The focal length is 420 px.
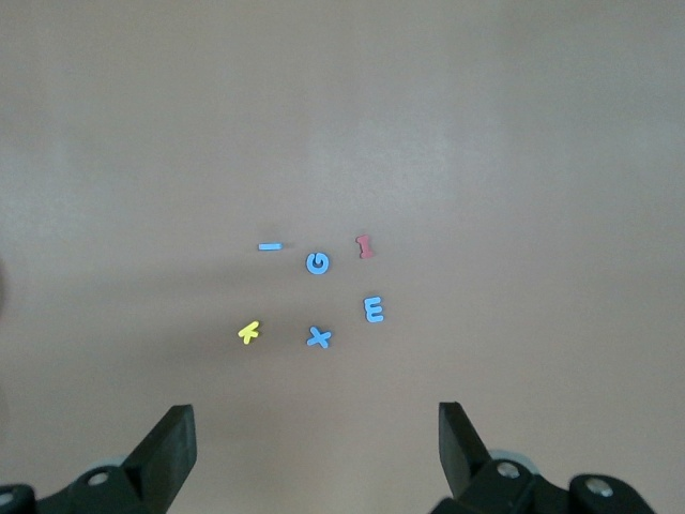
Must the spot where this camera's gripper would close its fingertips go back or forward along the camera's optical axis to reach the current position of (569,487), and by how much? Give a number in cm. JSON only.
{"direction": "back", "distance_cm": 6.4}

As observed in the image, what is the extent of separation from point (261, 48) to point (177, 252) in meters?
0.308

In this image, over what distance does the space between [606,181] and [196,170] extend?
59.3 centimetres

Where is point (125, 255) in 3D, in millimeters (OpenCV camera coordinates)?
(-316, -5, 595)

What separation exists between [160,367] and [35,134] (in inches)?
14.66

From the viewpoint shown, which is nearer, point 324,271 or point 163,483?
point 163,483

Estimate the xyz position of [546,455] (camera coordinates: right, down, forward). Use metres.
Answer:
(0.321, 0.313, 0.653)

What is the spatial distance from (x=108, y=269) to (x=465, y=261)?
0.520 meters

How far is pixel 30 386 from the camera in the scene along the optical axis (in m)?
0.616

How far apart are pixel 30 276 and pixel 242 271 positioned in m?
0.307

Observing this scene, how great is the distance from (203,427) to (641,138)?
77.9cm

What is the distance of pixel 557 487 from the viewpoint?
0.344ft

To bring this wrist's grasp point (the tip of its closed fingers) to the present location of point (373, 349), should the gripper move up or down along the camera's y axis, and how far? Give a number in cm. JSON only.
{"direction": "down", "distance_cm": 7.7}

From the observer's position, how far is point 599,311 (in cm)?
62.6

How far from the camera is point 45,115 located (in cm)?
56.7

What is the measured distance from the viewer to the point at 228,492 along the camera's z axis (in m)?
0.646

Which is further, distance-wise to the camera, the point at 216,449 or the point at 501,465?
the point at 216,449

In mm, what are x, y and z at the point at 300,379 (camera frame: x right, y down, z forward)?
(-67, 183, 627)

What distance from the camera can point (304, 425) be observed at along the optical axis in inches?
25.04

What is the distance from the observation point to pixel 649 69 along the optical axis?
58.3 cm

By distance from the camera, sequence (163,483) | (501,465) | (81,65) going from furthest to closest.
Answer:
(81,65) → (163,483) → (501,465)

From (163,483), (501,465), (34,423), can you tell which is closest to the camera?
(501,465)

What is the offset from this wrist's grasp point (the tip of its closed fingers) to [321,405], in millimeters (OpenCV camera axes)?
(-25, 164, 469)

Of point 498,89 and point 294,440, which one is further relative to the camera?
point 294,440

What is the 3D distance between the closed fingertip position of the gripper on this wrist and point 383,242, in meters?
0.453

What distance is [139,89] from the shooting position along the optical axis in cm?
56.7

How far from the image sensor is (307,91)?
57.4 centimetres
